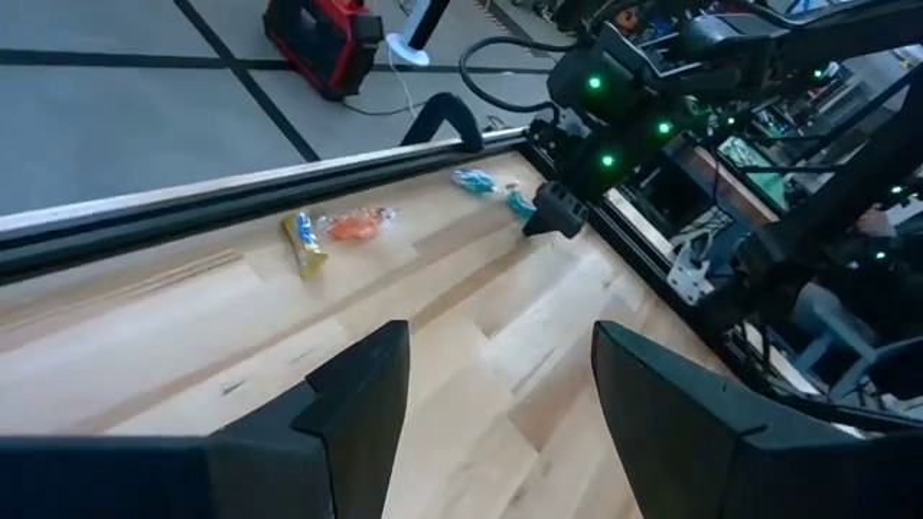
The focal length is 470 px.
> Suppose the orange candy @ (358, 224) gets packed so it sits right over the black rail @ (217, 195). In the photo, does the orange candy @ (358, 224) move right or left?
left
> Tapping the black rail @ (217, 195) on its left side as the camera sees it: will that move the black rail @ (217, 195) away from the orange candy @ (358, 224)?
no
